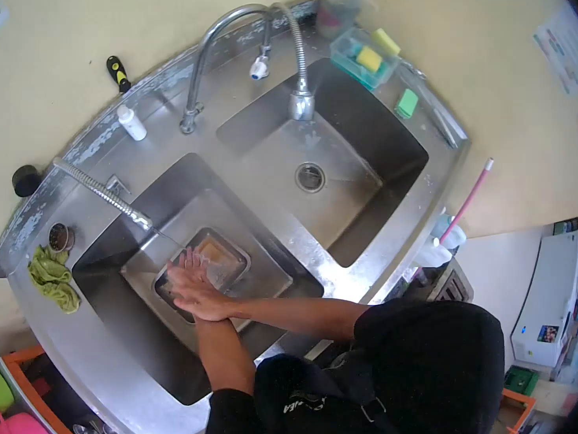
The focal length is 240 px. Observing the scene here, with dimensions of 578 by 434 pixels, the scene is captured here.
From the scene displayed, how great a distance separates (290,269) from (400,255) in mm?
364

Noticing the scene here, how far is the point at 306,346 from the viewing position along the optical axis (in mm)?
487

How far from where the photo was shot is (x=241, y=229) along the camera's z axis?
0.81 metres

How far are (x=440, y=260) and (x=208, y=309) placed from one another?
99.7cm

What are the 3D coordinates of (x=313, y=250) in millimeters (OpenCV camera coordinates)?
(55, 73, 538)

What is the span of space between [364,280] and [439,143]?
50.8 cm

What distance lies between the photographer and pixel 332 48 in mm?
588

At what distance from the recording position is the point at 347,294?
1.739ft

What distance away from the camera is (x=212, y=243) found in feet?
2.57

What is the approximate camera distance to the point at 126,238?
0.65m

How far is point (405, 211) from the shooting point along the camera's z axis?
58.6 centimetres

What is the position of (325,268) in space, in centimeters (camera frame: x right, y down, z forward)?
(8.4, 11.6, 53.5)

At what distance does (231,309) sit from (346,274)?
0.27 meters

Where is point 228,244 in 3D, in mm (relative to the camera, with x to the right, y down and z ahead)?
(-199, 92, 787)

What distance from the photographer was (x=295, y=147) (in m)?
0.88

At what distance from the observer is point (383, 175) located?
832mm

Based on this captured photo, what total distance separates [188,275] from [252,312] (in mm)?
185
